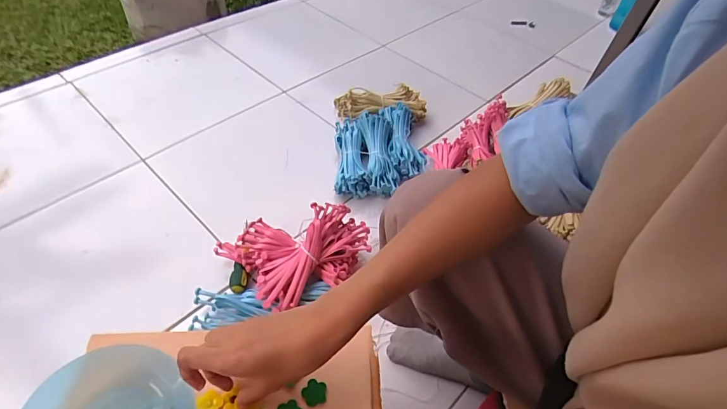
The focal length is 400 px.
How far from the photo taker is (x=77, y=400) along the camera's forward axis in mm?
330

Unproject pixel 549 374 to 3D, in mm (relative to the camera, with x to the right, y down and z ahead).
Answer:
(181, 165, 386)

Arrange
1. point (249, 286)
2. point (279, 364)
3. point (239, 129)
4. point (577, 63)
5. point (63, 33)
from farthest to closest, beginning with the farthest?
1. point (63, 33)
2. point (577, 63)
3. point (239, 129)
4. point (249, 286)
5. point (279, 364)

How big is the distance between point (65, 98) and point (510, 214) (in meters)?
1.054

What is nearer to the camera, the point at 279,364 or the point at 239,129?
the point at 279,364

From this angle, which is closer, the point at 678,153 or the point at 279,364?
the point at 678,153

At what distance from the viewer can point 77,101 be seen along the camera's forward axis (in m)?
0.952

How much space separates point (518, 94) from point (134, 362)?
1.119m

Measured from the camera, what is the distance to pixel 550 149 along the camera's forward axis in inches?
11.13

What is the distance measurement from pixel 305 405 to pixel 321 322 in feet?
0.336

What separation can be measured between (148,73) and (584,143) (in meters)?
1.133

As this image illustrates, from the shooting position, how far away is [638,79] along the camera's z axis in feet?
0.752

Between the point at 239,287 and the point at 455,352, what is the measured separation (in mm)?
395

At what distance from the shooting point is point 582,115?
0.892 feet

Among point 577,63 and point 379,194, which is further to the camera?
point 577,63

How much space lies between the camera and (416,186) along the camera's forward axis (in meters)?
0.400

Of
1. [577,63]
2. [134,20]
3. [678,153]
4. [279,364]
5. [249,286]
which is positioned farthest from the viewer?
[134,20]

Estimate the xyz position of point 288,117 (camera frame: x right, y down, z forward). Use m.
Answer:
(-0.189, -0.221, 1.013)

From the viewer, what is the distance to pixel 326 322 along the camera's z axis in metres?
0.317

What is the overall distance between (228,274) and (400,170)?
15.78 inches

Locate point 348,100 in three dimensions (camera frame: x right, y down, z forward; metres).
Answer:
(-0.036, -0.248, 0.957)

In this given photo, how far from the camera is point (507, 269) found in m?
0.393

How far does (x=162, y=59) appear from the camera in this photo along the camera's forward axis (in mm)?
1098
